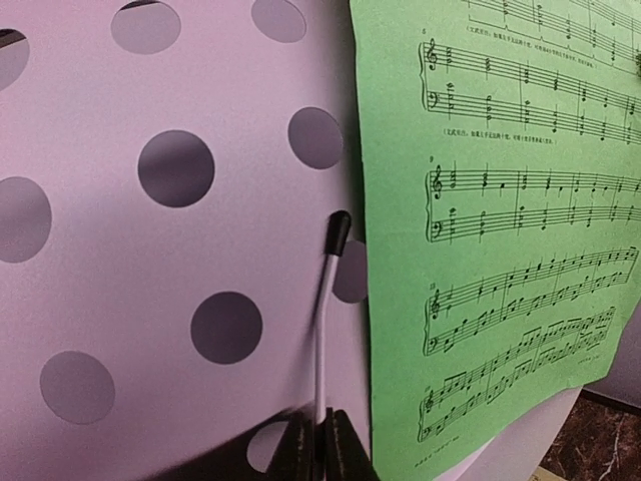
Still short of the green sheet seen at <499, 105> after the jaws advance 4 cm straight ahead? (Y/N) Y
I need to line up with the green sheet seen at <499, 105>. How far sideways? 66 mm to the right
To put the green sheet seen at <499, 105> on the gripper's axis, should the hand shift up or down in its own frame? up
